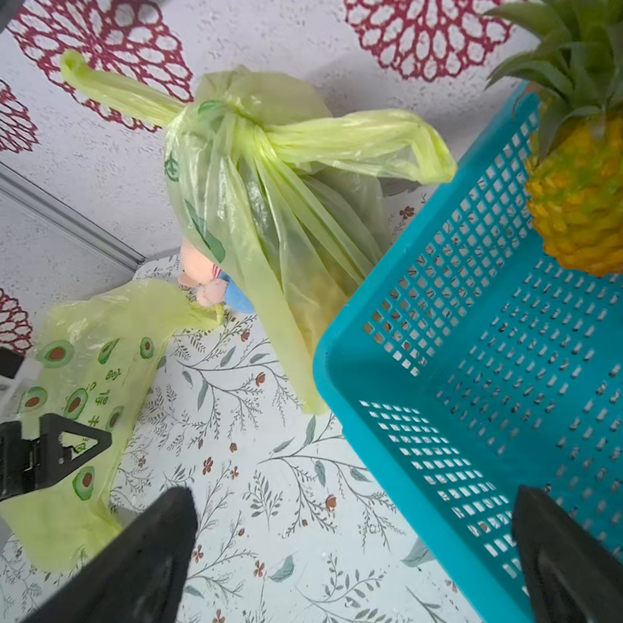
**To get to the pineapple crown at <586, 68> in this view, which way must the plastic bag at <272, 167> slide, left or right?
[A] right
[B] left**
[A] right

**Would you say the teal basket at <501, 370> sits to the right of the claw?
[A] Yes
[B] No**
[A] Yes

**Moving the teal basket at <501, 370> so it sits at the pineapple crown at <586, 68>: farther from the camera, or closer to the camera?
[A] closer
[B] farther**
[A] closer

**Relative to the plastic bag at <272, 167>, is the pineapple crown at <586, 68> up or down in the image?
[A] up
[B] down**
[A] up

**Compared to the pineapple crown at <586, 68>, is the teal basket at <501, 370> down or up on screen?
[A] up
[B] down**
[B] down

